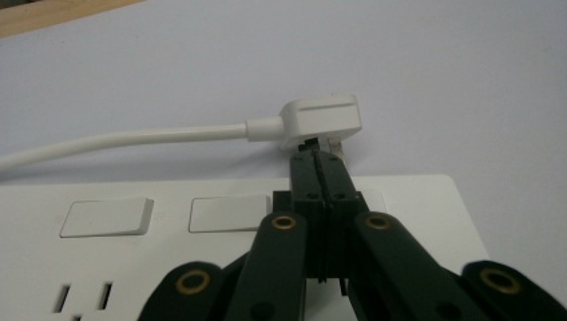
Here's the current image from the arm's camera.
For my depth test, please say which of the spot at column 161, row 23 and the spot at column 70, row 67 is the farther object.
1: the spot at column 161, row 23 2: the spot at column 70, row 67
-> 1: the spot at column 161, row 23
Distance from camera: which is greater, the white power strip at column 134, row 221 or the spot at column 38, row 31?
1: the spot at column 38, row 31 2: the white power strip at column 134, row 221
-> 1: the spot at column 38, row 31
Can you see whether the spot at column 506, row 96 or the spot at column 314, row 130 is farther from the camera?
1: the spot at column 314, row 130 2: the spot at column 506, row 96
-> 2: the spot at column 506, row 96
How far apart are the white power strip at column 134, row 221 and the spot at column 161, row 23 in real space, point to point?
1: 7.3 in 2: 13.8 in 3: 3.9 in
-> 1: 7.3 in
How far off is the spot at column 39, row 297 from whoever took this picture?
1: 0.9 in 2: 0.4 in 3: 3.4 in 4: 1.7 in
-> 3: 3.4 in
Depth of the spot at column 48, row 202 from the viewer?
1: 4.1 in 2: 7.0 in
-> 1: 4.1 in
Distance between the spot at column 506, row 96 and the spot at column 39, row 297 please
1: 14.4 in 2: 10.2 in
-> 2: 10.2 in
